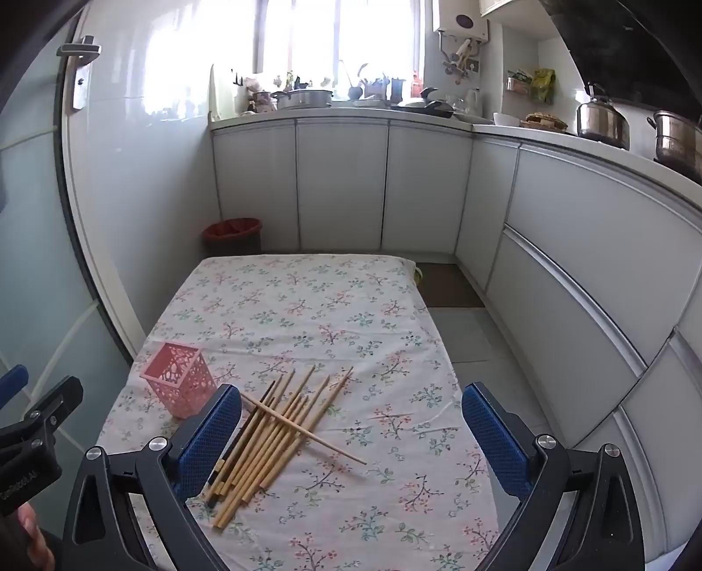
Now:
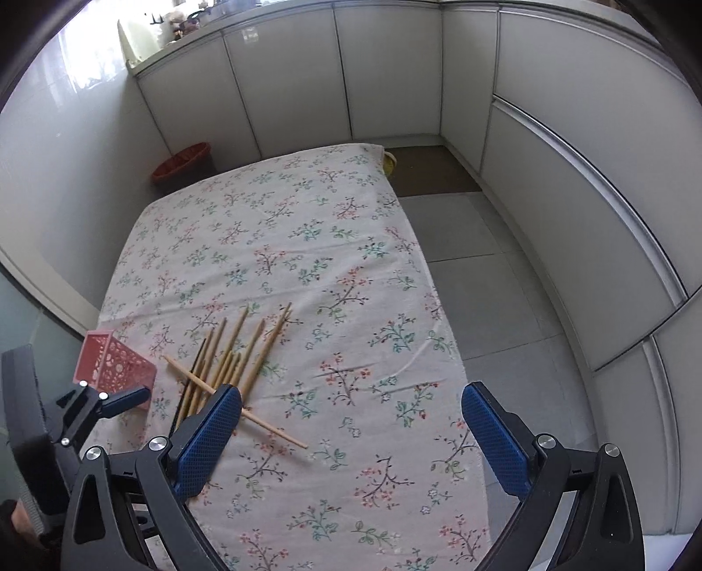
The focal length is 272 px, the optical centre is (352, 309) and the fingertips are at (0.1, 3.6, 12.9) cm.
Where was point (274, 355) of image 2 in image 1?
[338, 401]
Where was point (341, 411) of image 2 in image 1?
[390, 442]
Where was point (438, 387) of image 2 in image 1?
[458, 431]
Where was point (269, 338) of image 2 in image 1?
[334, 389]
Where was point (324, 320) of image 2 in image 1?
[377, 382]
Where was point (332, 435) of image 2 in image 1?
[383, 458]
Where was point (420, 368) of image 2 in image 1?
[446, 418]
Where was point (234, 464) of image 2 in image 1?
[295, 477]
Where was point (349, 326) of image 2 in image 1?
[396, 388]
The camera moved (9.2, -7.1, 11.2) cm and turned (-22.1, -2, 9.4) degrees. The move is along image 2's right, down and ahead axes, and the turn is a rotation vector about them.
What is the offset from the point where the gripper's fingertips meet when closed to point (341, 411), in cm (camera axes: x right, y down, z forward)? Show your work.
Same point in image 1: (390, 442)
Lens distortion: too large to triangulate
Estimated depth: about 25.8 cm
Right of the camera: about -1.1 cm
Down from the camera: about 10.2 cm
Offset = (right, down, depth) - fingertips = (-1.1, 10.2, 25.8) - (0.1, 3.6, 12.9) = (-1.2, 6.6, 12.9) cm
Between the fingers? no
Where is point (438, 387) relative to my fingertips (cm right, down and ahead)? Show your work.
Same point in image 1: (458, 431)
Lens distortion: too large to triangulate
Estimated depth: about 25.6 cm
Right of the camera: about 8.7 cm
Down from the camera: about 7.9 cm
Offset = (right, down, depth) - fingertips = (8.7, 7.9, 25.6) - (0.1, 3.6, 12.9) = (8.6, 4.3, 12.7) cm
Between the fingers? no
